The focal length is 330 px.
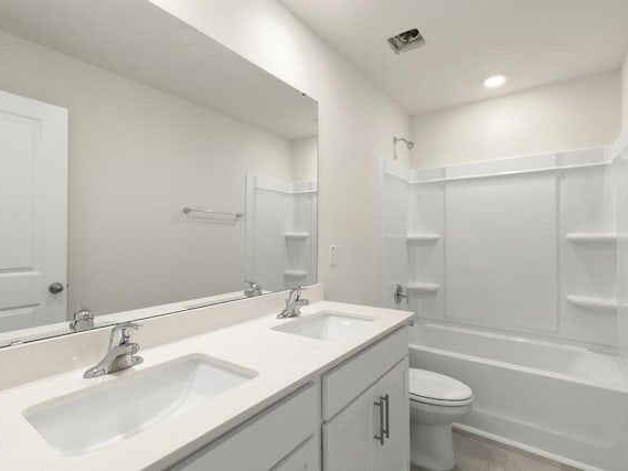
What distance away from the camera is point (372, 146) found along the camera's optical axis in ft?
7.99

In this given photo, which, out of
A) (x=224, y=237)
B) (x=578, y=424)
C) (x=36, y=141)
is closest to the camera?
(x=36, y=141)

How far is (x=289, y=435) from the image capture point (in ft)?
2.68

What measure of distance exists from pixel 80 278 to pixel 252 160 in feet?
2.78

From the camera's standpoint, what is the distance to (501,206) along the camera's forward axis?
2705 mm

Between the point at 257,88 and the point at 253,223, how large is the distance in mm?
638

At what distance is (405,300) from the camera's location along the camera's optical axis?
2.89m

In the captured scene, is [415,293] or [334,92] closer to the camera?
[334,92]

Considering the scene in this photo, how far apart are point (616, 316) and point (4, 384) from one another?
3.20m

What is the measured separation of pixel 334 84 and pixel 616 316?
246 cm

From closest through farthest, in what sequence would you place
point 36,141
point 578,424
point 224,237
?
point 36,141 < point 224,237 < point 578,424

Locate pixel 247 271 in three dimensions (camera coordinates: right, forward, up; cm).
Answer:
(-31, 151, -17)

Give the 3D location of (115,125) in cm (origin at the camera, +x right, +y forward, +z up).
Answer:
(-64, 105, 36)

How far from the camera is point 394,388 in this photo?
4.60 ft

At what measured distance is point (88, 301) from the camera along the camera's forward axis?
1.00 meters

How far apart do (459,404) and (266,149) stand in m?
1.69

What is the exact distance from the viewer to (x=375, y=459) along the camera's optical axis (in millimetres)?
1242

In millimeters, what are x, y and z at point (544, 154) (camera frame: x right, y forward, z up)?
(1772, 2525, 620)

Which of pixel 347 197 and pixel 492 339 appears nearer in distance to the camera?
pixel 347 197

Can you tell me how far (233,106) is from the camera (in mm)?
1463

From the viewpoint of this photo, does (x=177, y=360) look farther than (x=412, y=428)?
No

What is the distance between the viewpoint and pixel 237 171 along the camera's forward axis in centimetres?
146

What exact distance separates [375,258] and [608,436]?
1.61 meters
